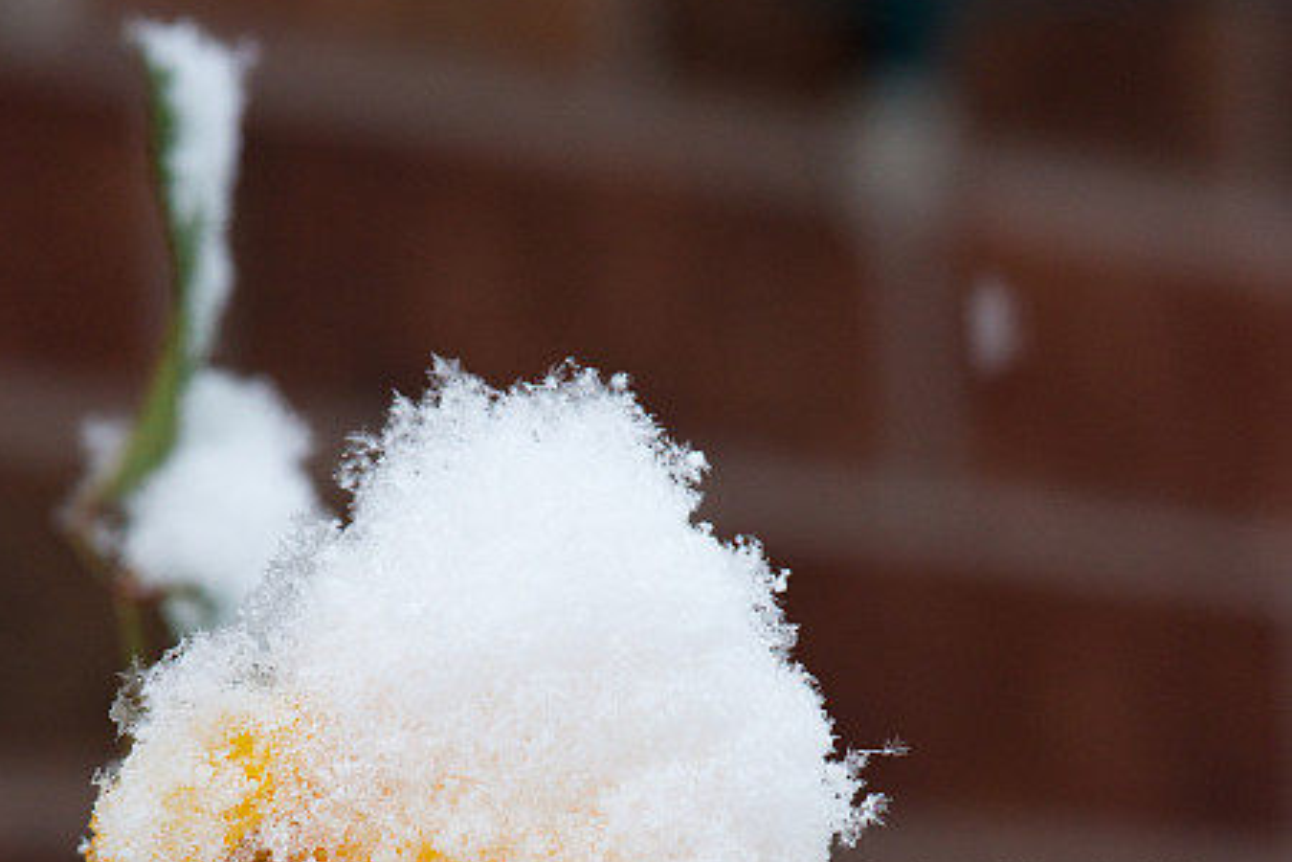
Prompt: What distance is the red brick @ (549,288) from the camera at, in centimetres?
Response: 126 cm

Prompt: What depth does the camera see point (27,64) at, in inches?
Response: 47 in

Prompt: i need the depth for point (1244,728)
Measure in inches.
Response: 54 in

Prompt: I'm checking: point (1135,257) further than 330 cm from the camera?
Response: no

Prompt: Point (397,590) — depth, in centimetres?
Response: 49 cm

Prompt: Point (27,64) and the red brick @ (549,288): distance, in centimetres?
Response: 17 cm

